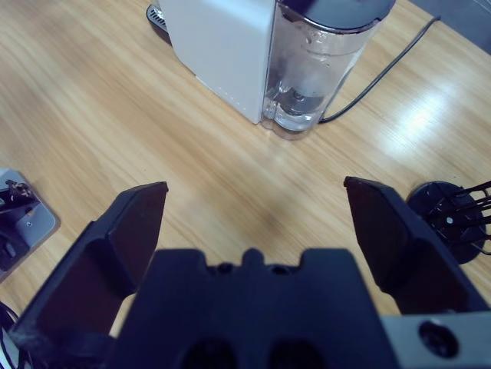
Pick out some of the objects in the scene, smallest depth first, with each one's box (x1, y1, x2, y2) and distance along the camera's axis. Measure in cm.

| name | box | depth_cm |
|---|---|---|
| white coffee machine | [147, 0, 395, 138] | 22.1 |
| black wire rack | [407, 181, 491, 264] | 29.8 |

